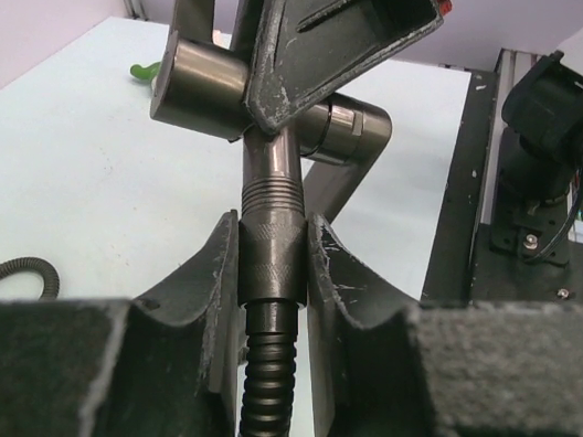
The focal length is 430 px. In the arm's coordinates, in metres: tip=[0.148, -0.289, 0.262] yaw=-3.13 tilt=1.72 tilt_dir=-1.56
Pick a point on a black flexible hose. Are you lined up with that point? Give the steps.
Black flexible hose: pixel (265, 382)
Where the gripper would land if lowered straight down: (278, 226)
Error right in the picture ≈ -0.004 m
Error up in the picture ≈ -0.051 m
Picture right, in the arm's axes = (cos(yaw), sin(yaw)) = (cos(-3.13), sin(-3.13)) = (-1.000, -0.012)
Picture up, in the arm's axes = (-sin(yaw), cos(yaw)) = (0.012, -1.000)
Move = error right × picture right + error up × picture up = -0.004 × (-1.000, -0.012) + (-0.051) × (0.012, -1.000) = (0.003, 0.051) m
New position = tip + move = (0.148, -0.289) + (0.003, 0.051) = (0.151, -0.238) m
Length of the move = √(0.003² + 0.051²) = 0.051 m
Lined up (within 0.02 m)? 0.051 ≥ 0.02, so no
